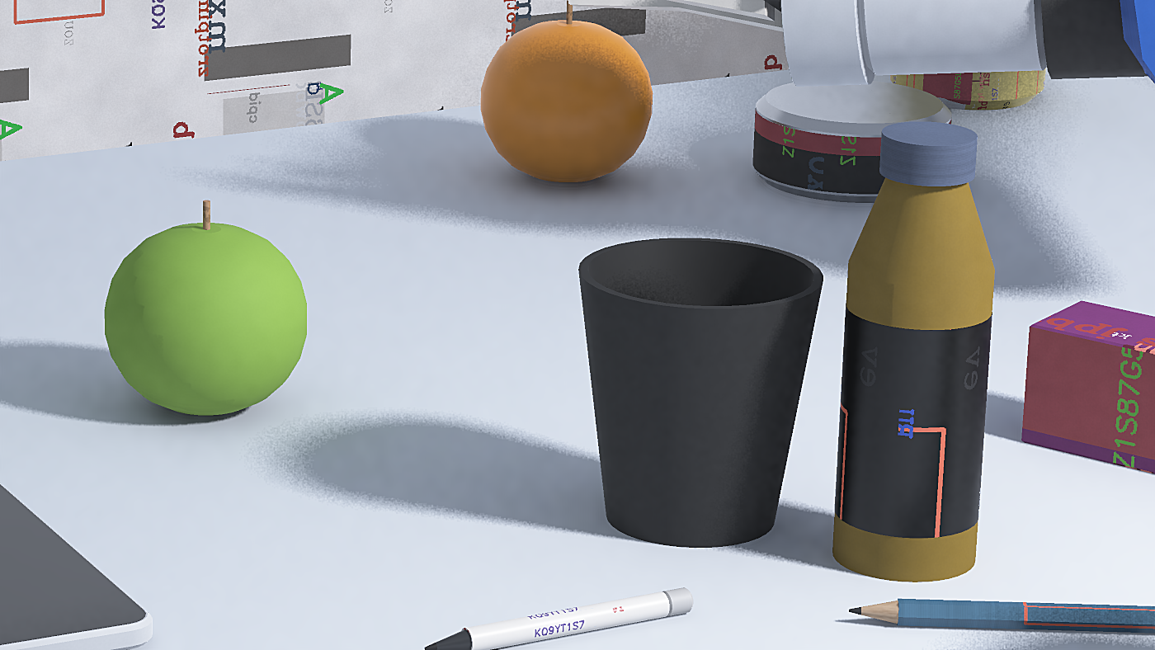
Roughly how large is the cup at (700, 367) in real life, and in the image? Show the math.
Physical size: about 10.8 cm
Edges: (700, 238), (700, 547)
Size in pixels = 547 - 238 = 309 px
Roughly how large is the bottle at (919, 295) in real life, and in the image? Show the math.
Physical size: about 14.6 cm
Edges: (902, 580), (930, 122)
Size in pixels = sqrt((930 - 902)^2 + (580 - 122)^2) = 459 px
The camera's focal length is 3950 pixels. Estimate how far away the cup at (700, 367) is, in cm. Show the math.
Depth = focal length * physical size / size in pixels = 3950 * 10.8 / 309 = 138.1 cm
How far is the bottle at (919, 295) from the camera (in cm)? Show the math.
Depth = focal length * physical size / size in pixels = 3950 * 14.6 / 459 = 125.6 cm
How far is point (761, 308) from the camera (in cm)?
125.2
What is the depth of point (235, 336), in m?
1.360
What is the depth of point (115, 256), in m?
1.574
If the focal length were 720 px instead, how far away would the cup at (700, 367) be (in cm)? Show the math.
Depth = focal length * physical size / size in pixels = 720 * 10.8 / 309 = 25.2 cm
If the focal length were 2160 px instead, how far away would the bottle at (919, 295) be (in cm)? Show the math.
Depth = focal length * physical size / size in pixels = 2160 * 14.6 / 459 = 68.7 cm
